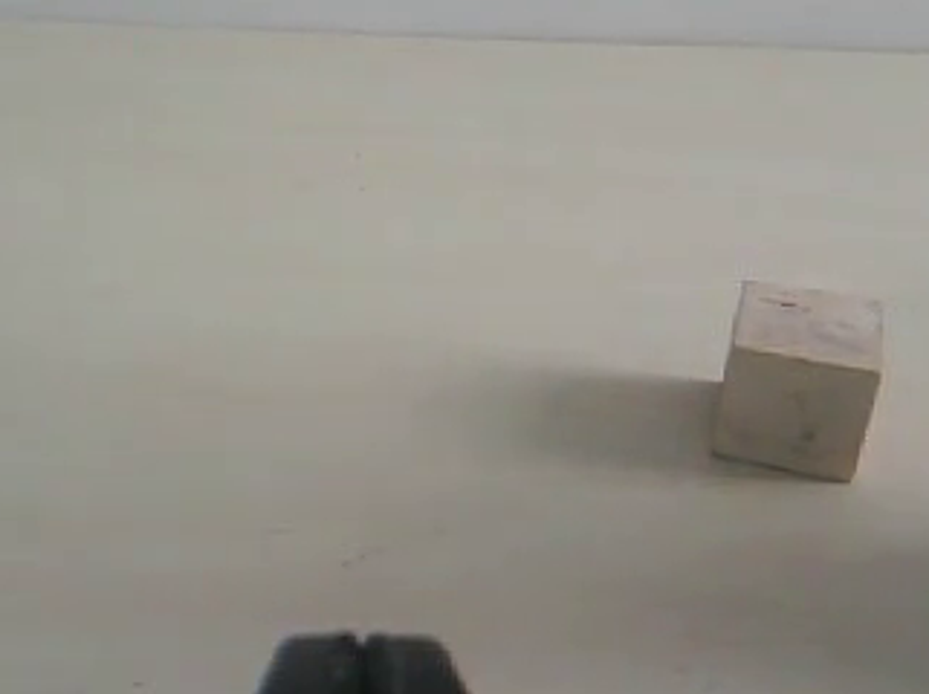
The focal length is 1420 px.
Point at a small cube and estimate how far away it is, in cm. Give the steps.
Pixel: (800, 397)
Edge pixels: (784, 467), (819, 291)
Apparent size = √((819 − 784)² + (467 − 291)²) = 179 px
Real size ≈ 5.2 cm
Distance from the camera = focal length × real size / apparent size = 1420 × 5.2 / 179 = 41.3 cm
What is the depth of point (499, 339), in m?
0.47
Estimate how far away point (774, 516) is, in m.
0.40
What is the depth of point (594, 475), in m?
0.41
